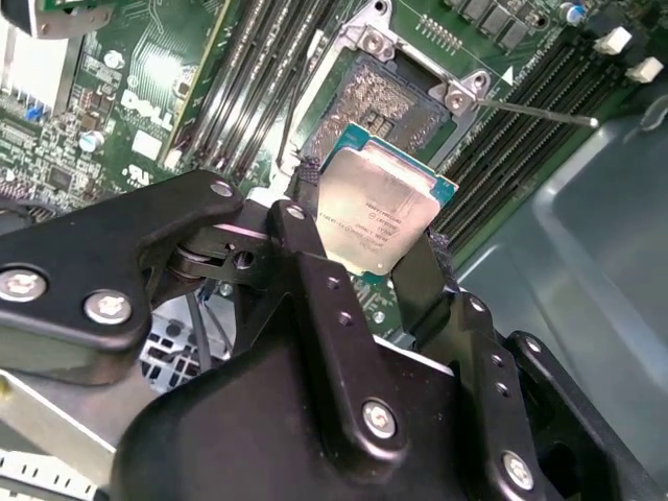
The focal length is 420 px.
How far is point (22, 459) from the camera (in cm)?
23.9
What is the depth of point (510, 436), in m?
0.073
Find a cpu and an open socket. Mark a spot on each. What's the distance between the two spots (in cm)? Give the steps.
Cpu: at (382, 204), depth ~ 14.2 cm
Open socket: at (390, 93), depth ~ 19.3 cm
Gap in the image plane ~ 5.8 cm
Depth gap = 19.3 - 14.2 = 5.1 cm
Straight-line distance = sqrt(gap in the image plane**2 + depth gap**2) = sqrt(5.8**2 + 5.1**2) = 7.7 cm
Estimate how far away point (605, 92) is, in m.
0.187
